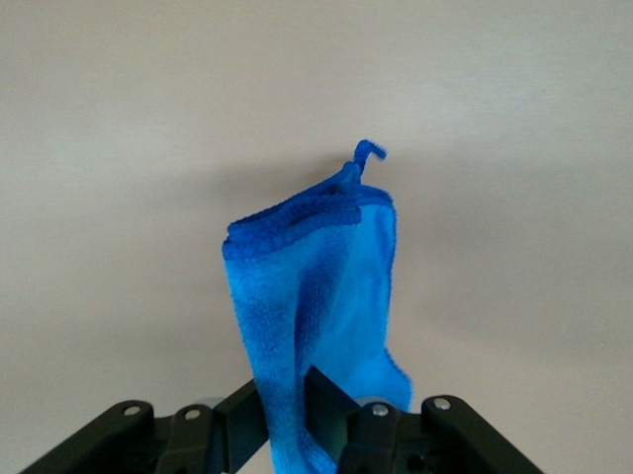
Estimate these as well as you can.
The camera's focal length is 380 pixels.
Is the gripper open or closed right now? Closed on the cloth
Please compare the cloth near <316, 316> and the spot at <536, 268> and say which is nearer to the camera. Use a full sentence. The cloth near <316, 316> and the spot at <536, 268> differ in depth, and the closer of them is the cloth near <316, 316>.
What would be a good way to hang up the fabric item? By its small loop
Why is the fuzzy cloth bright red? The cloth isn't red; it's bright blue.
What's the depth to the spot at <582, 37>? Measure in inches. Round it. Use a full sentence. The camera sees the spot at <582, 37> at a depth of 10 inches.
Is the spot at <298, 99> less than 20 inches out from the lens? yes
